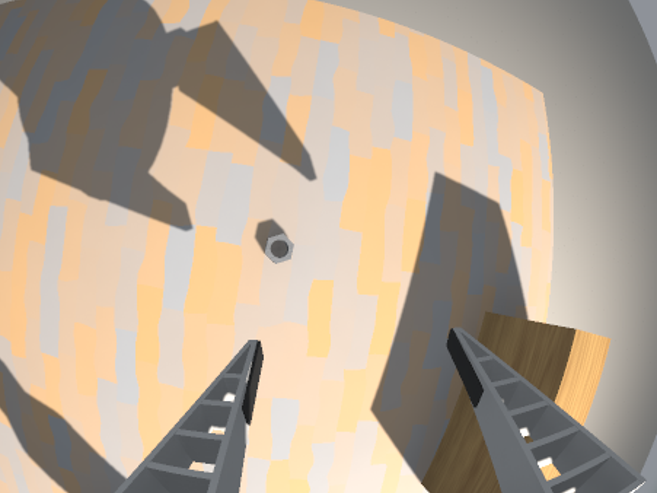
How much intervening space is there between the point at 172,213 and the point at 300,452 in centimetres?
14.9

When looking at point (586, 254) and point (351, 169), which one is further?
point (586, 254)

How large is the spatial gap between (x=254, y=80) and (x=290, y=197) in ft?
0.228

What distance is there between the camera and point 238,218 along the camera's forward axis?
153 mm

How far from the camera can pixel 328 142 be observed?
0.166 metres

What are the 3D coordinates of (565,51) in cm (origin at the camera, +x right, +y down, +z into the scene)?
(142.7, -112.7, 127.8)

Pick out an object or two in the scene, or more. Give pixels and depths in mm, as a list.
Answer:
- nut [287, 244]: 152 mm
- block [549, 369]: 129 mm

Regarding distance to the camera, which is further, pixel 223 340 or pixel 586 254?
pixel 586 254

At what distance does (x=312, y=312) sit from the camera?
0.531ft

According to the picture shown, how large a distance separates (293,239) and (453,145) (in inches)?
4.70

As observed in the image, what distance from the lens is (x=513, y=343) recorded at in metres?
0.159

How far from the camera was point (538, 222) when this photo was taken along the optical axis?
0.683 feet

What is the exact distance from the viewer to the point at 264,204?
6.17 inches

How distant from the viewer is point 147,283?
0.140 meters

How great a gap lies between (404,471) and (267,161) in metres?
0.213

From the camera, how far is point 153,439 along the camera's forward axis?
0.136 metres

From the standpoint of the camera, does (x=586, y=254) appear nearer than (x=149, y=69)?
No

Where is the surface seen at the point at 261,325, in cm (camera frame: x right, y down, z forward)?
(-3.3, 4.0, 15.5)
